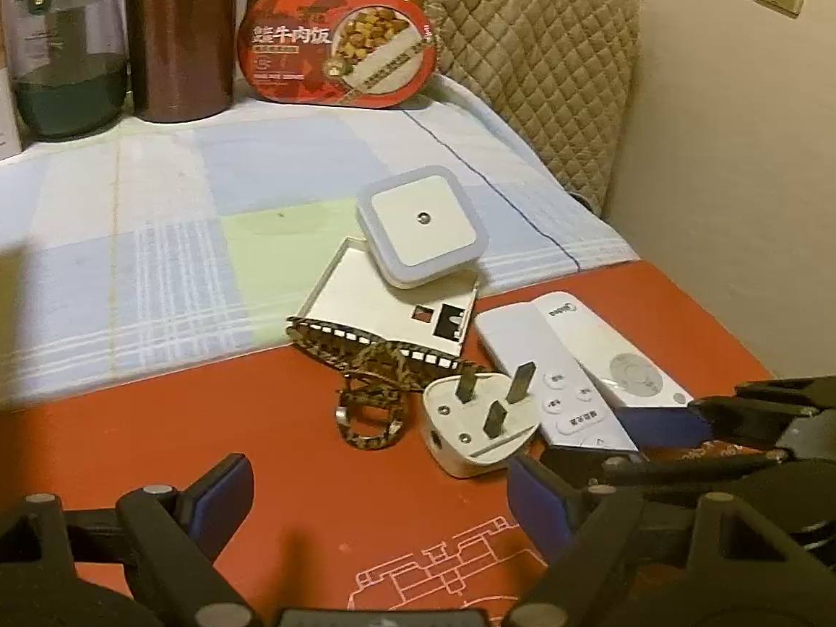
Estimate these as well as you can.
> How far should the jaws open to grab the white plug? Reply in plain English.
The width of the white plug is 5.3 centimetres.
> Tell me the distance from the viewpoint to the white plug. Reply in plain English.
In camera coordinates, the white plug has a depth of 23.0 centimetres.
